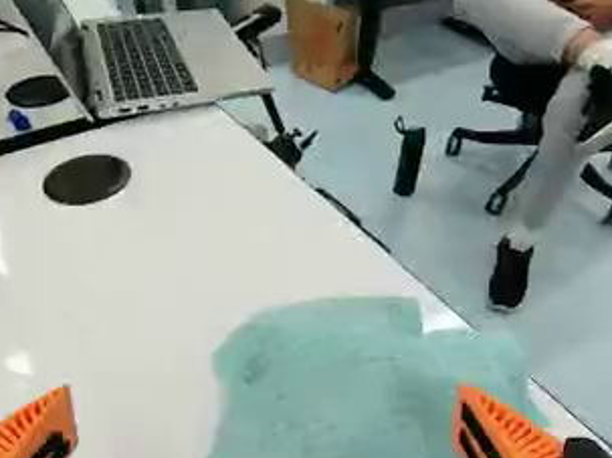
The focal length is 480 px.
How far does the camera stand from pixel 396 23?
2.982 meters

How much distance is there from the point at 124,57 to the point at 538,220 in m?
1.179

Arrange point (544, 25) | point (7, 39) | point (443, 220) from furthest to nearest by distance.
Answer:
point (443, 220) > point (544, 25) > point (7, 39)

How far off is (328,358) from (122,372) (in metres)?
0.158

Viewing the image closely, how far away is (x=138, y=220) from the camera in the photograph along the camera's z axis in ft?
1.472

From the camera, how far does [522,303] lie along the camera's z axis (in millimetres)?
1453

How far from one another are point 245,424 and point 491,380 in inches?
5.36

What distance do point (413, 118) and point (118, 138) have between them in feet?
6.184

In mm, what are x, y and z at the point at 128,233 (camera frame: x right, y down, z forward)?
(-164, 4, 434)

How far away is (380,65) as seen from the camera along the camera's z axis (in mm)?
2690

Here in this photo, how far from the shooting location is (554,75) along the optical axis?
1483 mm

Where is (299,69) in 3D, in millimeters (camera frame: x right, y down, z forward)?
(-41, -775, 2510)

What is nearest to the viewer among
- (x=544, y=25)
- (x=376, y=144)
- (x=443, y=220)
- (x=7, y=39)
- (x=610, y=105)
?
(x=7, y=39)

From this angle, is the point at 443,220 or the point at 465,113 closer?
the point at 443,220

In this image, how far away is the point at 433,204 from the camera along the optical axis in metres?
1.793

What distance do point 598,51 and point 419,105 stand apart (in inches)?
46.64

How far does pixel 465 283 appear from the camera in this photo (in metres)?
1.505

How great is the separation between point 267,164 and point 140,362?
0.884ft

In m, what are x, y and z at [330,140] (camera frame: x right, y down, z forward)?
(0.093, -0.362, 2.102)

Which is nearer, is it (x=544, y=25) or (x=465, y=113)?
(x=544, y=25)

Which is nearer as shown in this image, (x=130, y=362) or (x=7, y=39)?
(x=130, y=362)

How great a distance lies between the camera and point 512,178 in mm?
1796

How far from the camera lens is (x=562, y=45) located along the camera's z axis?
4.091 ft
